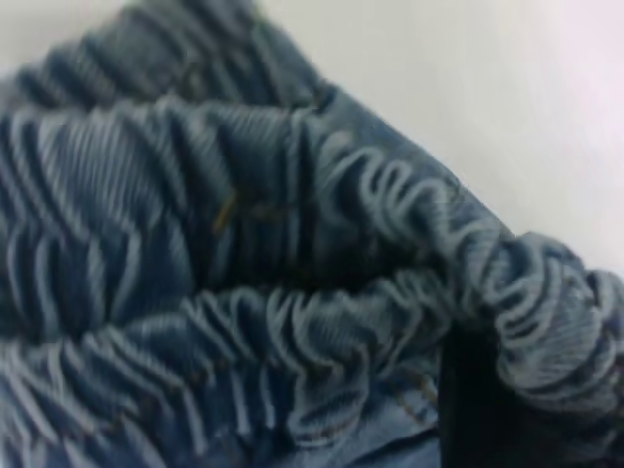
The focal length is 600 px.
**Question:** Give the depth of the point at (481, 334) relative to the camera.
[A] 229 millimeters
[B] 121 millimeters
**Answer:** [B] 121 millimeters

